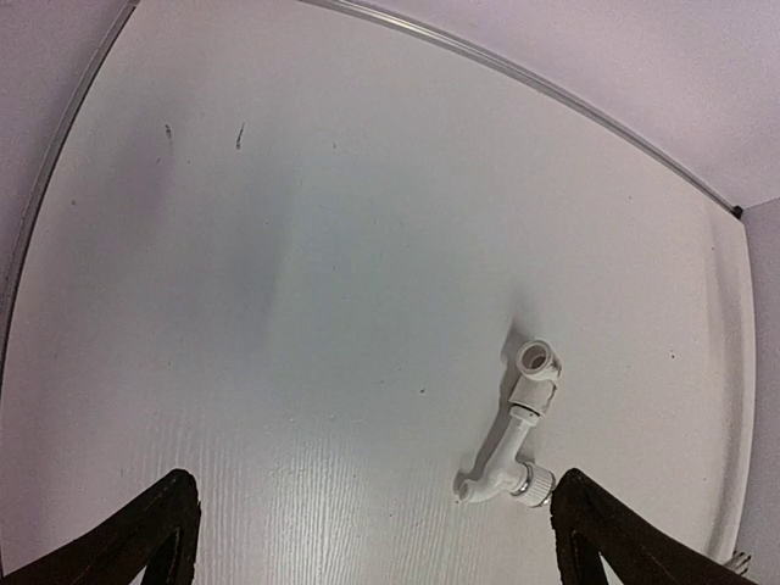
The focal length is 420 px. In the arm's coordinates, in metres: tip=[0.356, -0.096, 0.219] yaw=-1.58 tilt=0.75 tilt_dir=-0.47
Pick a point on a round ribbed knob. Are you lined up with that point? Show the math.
Round ribbed knob: pixel (534, 492)
Where the gripper would land if lowered vertically: (268, 413)
Gap right in the picture ≈ 0.247 m
Gap up in the picture ≈ -0.093 m
Picture right, in the arm's axes = (cos(yaw), sin(yaw)) = (cos(-1.58), sin(-1.58)) = (-0.009, -1.000)
Picture up, in the arm's axes = (-sin(yaw), cos(yaw)) = (1.000, -0.009)
Move = gap right × picture right + gap up × picture up = 0.247 × (-0.009, -1.000) + (-0.093) × (1.000, -0.009) = (-0.095, -0.246) m
New position = tip + move = (0.356, -0.096) + (-0.095, -0.246) = (0.261, -0.342) m
Length of the move = √((-0.095)² + (-0.246)²) = 0.264 m
Lined up (within 0.02 m)? 0.264 ≥ 0.02, so no
